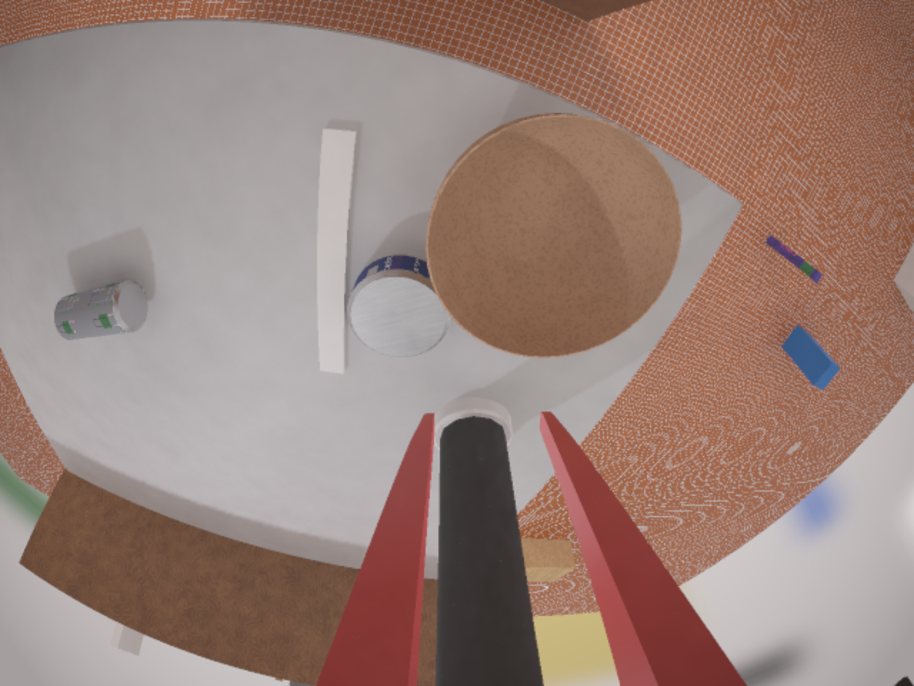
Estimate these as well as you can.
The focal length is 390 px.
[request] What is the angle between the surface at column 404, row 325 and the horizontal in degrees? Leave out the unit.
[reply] 0
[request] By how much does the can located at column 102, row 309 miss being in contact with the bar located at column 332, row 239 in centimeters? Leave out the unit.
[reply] 19.7
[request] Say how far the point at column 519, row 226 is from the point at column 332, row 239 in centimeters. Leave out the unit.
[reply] 14.9
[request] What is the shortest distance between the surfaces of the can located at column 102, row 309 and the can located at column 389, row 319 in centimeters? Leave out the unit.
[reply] 23.3
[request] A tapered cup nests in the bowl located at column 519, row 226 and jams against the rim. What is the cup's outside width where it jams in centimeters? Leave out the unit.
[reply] 16.0
